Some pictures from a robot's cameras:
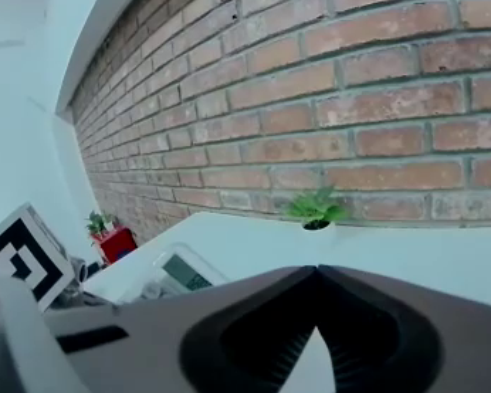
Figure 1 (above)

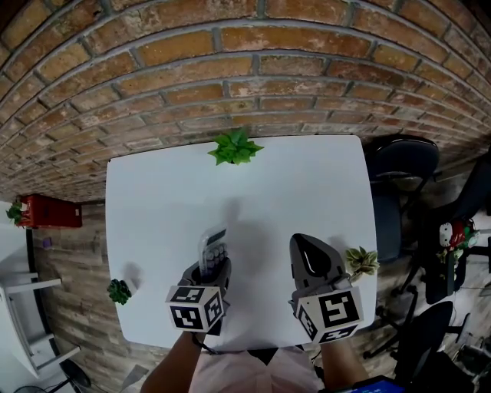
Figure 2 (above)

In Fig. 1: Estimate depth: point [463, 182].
206 millimetres.
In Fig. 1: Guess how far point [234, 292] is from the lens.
88 millimetres.
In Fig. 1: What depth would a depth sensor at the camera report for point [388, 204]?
302 millimetres.
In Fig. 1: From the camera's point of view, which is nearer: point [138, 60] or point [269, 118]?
Point [269, 118].
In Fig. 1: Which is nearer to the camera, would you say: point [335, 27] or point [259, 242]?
Point [335, 27].
